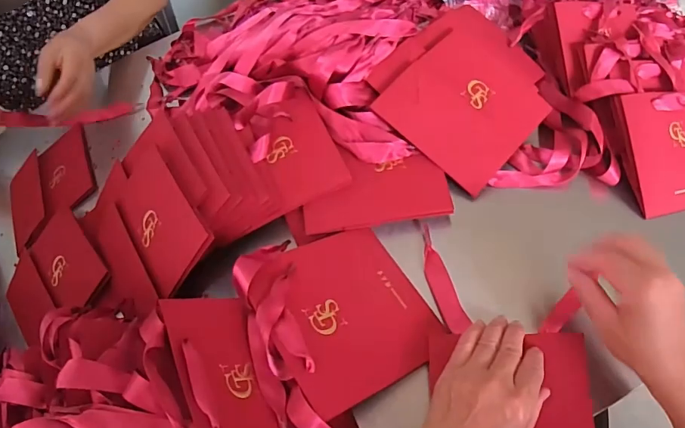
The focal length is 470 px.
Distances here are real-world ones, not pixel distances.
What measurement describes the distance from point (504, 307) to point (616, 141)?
0.757 feet

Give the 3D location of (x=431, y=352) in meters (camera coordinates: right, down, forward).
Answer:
(0.070, 0.110, 0.355)

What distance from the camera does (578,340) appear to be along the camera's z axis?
0.344 m

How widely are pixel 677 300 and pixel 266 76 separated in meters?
0.455

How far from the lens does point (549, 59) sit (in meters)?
0.510

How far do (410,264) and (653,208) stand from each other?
0.269 meters

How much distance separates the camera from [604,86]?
0.448 metres

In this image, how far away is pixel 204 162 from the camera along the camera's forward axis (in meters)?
0.416

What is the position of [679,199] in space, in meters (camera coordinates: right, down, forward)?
(0.362, -0.030, 0.415)

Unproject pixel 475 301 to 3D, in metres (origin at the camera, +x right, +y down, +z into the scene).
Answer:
(0.128, 0.084, 0.430)

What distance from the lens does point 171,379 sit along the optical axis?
0.925 ft

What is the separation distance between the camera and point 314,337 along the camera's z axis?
0.345 meters

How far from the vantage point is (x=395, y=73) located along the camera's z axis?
1.553 feet

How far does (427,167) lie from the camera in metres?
0.448

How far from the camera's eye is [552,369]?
33.3 cm

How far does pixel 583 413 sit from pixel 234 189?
35.4 centimetres
